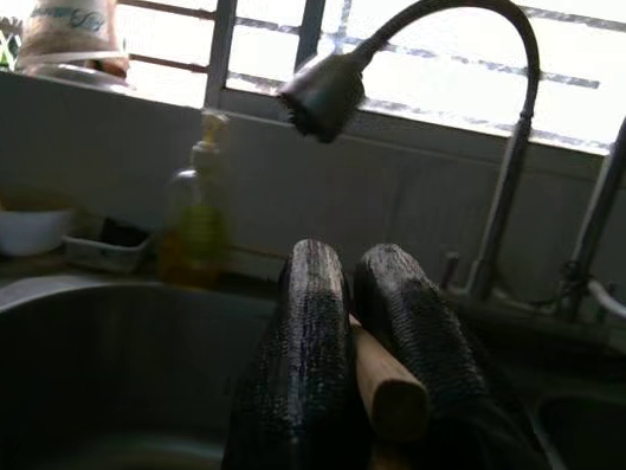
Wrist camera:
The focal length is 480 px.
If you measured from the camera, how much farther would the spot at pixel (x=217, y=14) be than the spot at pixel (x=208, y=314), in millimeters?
Roughly 86 mm.
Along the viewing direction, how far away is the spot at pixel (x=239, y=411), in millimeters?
Roughly 62 mm.
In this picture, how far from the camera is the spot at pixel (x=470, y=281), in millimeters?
Roughly 451 mm.
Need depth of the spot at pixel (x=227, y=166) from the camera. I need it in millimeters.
Roughly 523 mm.
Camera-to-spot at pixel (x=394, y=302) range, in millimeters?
Roughly 75 mm.
